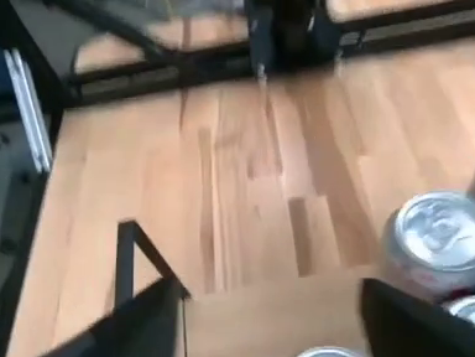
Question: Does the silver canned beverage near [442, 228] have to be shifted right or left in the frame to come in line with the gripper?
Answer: Left.

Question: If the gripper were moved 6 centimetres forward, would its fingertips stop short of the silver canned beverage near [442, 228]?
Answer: Yes.

